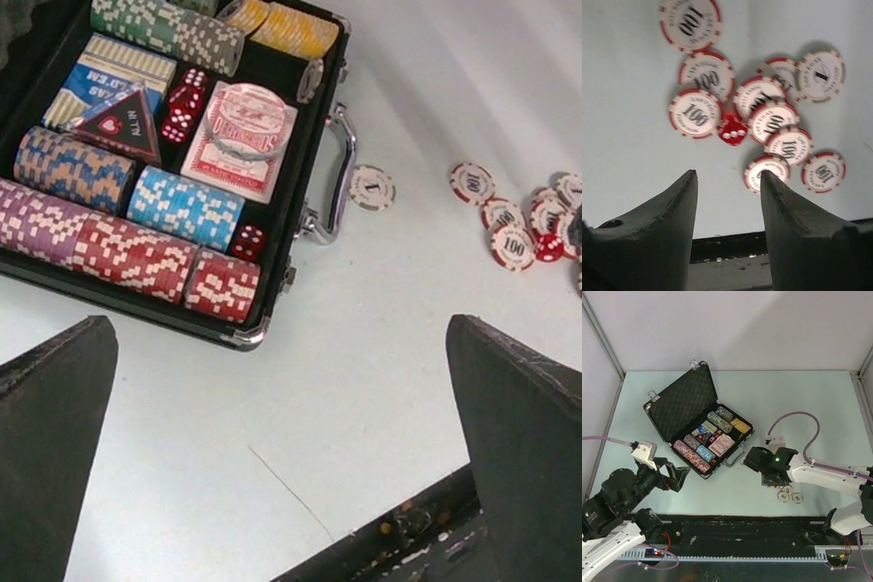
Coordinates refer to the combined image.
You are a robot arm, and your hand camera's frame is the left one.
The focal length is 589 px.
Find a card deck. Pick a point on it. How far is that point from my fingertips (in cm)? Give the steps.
Where the fingertips would meet: at (274, 325), depth ~ 14.9 cm
Card deck: at (241, 136), depth ~ 42.3 cm
Ahead = object depth - fingertip depth = 42.3 - 14.9 = 27.4 cm
Right of the fingertips ~ -2.9 cm
Down from the fingertips ~ -10.3 cm
Distance = sqrt(ahead**2 + right**2 + down**2) = sqrt(27.4**2 + (-2.9)**2 + (-10.3)**2) = 29.4 cm
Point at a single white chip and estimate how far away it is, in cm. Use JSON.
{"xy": [371, 188], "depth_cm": 46.6}
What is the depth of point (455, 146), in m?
0.507
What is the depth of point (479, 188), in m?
0.491
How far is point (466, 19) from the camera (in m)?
0.582
